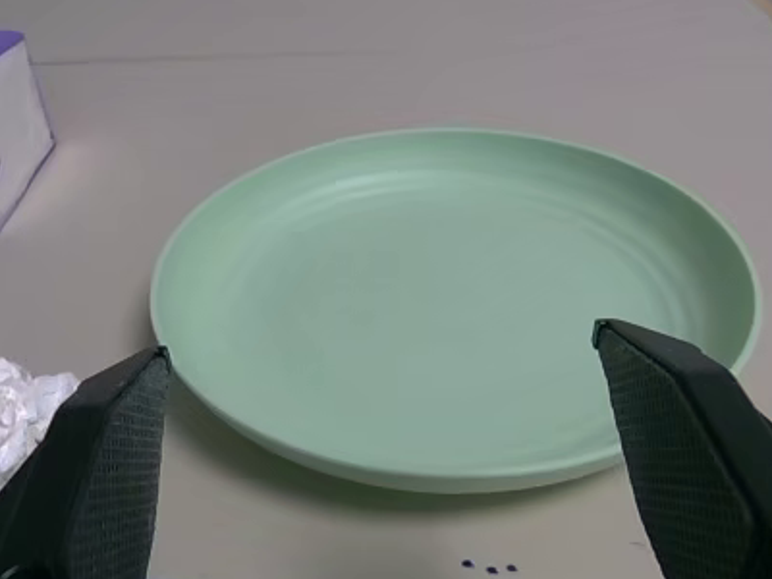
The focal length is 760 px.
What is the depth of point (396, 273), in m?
0.283
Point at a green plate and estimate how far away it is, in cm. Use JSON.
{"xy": [381, 303], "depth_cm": 26.9}
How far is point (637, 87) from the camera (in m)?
0.405
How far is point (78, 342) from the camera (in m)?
0.270
